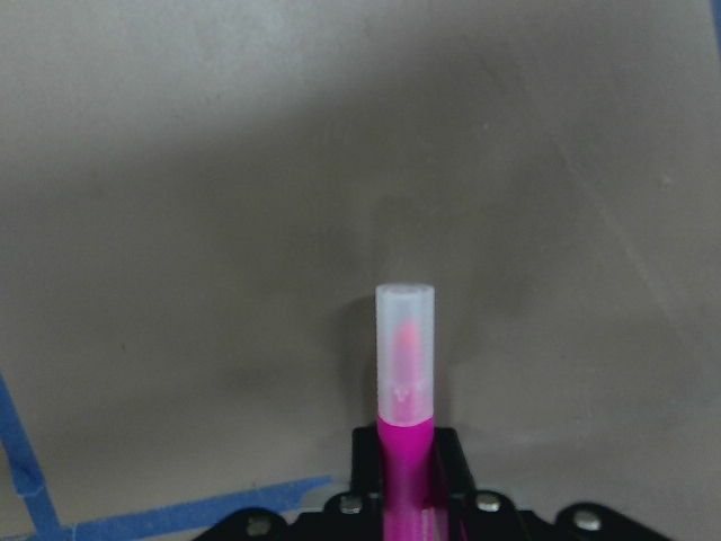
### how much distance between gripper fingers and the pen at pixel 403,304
approximately 54 millimetres

